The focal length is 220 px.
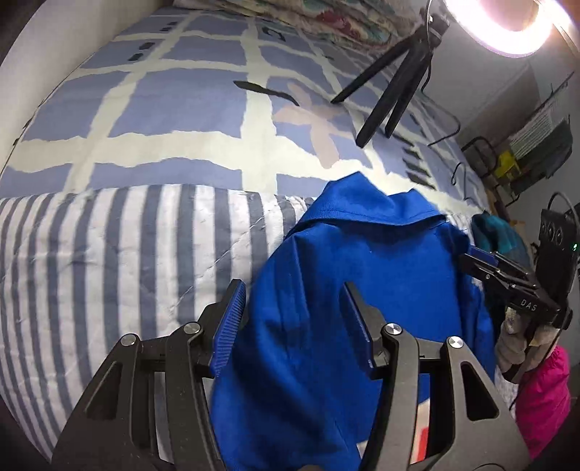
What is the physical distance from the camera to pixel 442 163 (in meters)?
0.36

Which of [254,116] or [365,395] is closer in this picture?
[365,395]

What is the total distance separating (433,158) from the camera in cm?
34.2

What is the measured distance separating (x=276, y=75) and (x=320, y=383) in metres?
0.32

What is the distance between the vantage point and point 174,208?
0.396 ft

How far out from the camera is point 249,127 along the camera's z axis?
0.585 ft

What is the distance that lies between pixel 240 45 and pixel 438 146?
1.476 feet

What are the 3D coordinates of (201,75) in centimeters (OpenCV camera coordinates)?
(-9.7, -17.2, 18.9)

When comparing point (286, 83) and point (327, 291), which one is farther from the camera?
point (286, 83)

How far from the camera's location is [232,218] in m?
0.13

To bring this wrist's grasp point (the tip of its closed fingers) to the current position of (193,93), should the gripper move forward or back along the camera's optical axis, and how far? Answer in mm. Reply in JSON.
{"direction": "forward", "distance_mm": 42}

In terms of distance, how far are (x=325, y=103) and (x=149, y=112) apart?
20.7cm

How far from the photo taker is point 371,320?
81 millimetres

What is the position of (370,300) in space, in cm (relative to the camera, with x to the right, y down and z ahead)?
(4.9, 4.2, 12.5)

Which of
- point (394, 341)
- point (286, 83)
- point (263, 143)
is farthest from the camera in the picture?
point (286, 83)

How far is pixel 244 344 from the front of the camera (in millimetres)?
99

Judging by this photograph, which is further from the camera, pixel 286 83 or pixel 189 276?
pixel 286 83

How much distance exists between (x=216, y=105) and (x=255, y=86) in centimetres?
6.3

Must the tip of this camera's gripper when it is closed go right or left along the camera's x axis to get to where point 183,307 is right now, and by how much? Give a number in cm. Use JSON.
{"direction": "left", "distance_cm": 5.5}

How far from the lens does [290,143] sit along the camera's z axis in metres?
0.19

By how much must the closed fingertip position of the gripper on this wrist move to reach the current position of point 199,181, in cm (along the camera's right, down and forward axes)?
(-6.0, -6.8, 0.7)

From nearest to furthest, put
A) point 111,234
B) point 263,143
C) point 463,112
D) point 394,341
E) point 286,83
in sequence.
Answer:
point 394,341 < point 111,234 < point 263,143 < point 286,83 < point 463,112

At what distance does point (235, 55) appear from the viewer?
23.4cm

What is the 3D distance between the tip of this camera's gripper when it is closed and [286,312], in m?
0.03

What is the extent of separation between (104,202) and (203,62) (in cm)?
21.6

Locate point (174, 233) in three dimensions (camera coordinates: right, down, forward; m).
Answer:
(-0.066, 0.001, 0.116)

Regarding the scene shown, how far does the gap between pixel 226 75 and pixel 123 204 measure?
19.3cm
